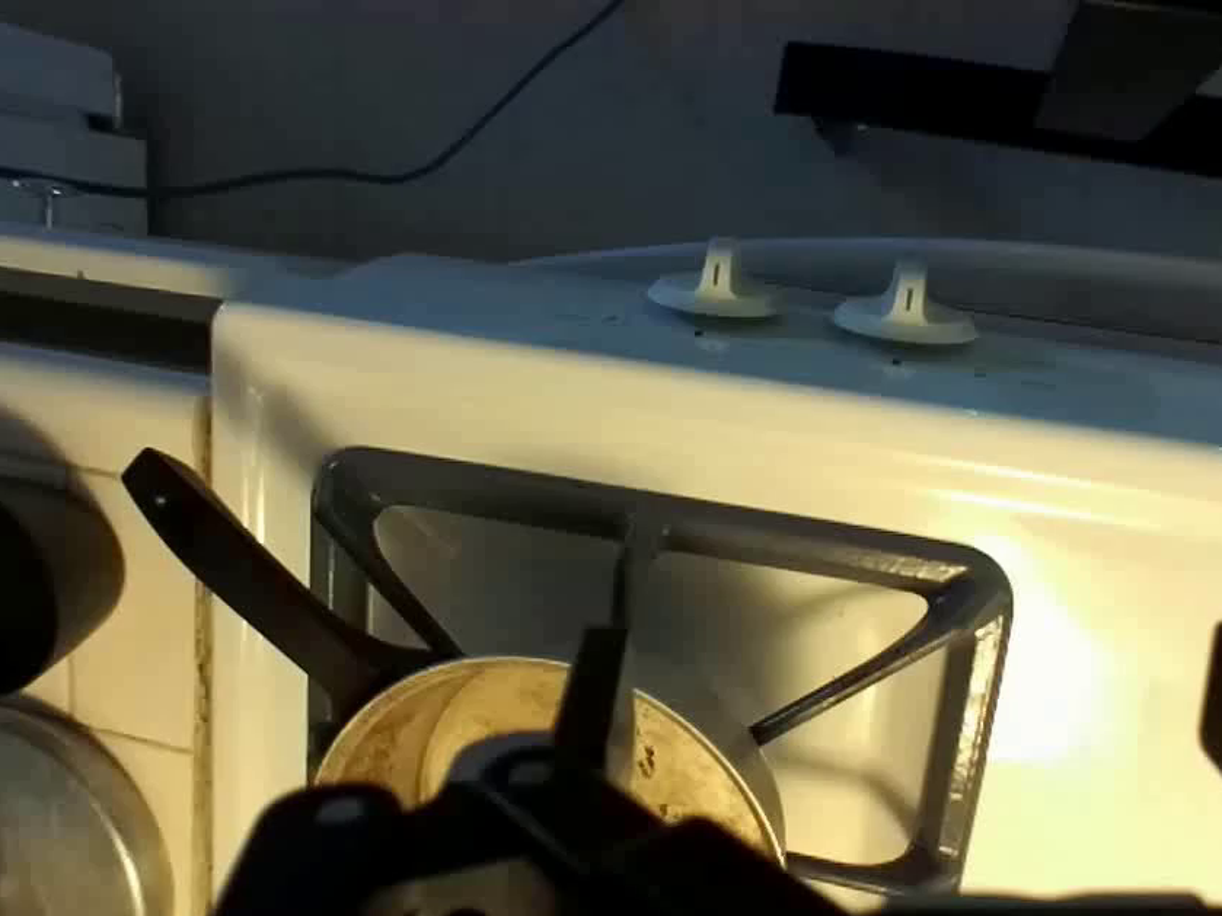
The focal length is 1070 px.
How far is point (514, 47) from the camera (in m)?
1.28
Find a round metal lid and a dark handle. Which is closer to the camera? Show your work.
Round metal lid: pixel (2, 857), depth: about 45.2 cm
Dark handle: pixel (345, 660), depth: about 34.0 cm
Comparison: 34.0 < 45.2
Closer to the camera: dark handle
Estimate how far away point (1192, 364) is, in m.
0.41
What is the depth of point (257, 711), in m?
0.45
